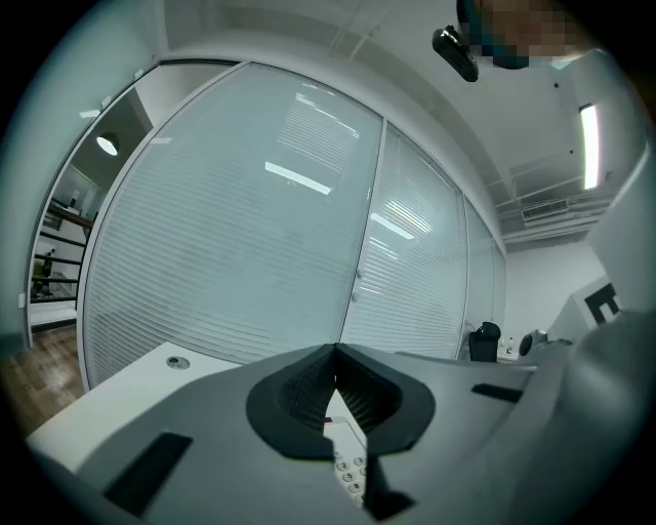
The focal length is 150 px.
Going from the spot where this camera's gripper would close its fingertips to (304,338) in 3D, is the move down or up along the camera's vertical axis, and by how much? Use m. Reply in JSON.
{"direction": "down", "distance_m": 0.220}

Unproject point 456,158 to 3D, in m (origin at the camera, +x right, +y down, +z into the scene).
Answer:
(1.500, -1.249, 1.316)

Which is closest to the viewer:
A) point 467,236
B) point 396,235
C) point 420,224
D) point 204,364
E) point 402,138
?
point 204,364

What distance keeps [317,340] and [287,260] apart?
31.4 cm

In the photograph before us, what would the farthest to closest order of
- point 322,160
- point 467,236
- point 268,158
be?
point 467,236
point 322,160
point 268,158

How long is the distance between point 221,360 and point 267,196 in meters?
0.578

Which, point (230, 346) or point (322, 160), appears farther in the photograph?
point (322, 160)

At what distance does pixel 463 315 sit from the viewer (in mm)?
969

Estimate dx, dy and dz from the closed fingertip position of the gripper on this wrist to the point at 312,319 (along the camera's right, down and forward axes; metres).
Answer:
(-0.074, 0.150, 0.431)

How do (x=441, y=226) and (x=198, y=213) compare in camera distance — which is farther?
(x=441, y=226)

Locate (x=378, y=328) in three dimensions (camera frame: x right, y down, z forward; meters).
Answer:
(0.216, 0.291, 0.642)

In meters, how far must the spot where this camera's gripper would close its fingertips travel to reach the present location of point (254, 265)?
0.456

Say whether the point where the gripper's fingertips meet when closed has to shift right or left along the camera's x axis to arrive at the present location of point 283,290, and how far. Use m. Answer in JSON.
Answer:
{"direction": "left", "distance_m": 0.168}

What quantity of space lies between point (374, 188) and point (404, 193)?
0.235m

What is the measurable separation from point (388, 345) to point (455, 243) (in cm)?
94.4

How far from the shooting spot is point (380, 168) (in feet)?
2.475

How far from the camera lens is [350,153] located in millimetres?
691

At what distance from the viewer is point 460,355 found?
3.095 feet

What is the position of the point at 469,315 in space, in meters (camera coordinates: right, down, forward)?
(1.204, 0.449, 1.027)

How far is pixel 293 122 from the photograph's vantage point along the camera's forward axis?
586 mm

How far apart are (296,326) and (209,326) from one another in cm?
29.3

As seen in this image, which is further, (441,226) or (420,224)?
(441,226)

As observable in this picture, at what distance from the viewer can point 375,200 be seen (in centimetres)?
70.7

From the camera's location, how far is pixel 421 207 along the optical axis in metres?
0.866

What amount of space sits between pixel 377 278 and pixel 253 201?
1.920ft

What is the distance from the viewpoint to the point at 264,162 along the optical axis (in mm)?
521

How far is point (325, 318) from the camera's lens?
22.06 inches
